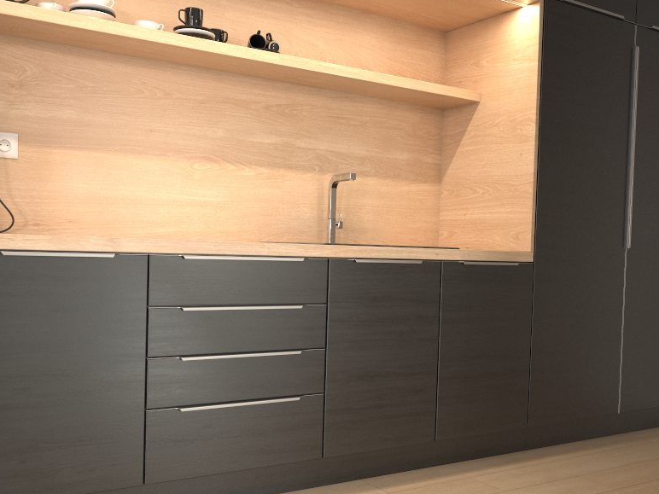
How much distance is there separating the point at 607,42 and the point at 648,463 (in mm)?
1816

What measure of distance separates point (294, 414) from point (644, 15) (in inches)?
96.1

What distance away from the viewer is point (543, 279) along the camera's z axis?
3.14 m

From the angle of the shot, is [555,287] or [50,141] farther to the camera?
[555,287]

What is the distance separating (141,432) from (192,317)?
368 mm

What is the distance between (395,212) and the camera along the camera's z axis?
3462mm

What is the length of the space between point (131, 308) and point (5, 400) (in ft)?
1.35

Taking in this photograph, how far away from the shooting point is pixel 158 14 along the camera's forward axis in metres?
2.87

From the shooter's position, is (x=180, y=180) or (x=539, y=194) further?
(x=539, y=194)

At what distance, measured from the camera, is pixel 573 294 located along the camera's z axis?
3.24 metres

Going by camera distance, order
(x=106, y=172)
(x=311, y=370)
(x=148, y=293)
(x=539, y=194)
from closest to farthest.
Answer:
(x=148, y=293) → (x=311, y=370) → (x=106, y=172) → (x=539, y=194)

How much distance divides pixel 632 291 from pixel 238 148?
1912 millimetres

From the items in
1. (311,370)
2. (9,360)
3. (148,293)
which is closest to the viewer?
(9,360)

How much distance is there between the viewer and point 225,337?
7.83ft

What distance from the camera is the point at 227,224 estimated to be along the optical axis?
3027mm

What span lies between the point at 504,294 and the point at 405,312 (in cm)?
50

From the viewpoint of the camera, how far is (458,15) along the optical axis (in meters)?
3.34

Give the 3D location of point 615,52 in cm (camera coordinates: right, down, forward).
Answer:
(127, -87, 335)

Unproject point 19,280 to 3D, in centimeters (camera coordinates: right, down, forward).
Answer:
(-83, 9, 207)

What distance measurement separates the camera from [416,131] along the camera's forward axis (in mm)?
3515

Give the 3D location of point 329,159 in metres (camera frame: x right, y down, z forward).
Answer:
(0.00, -0.37, 3.27)

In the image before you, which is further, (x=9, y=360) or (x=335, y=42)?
(x=335, y=42)

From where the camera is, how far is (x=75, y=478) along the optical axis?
2.15 m
